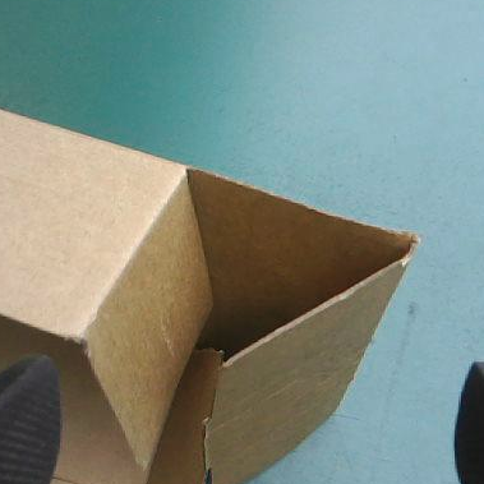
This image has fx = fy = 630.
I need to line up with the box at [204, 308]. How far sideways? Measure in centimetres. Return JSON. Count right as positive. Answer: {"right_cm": -2.9}
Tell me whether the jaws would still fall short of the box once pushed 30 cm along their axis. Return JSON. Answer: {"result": false}
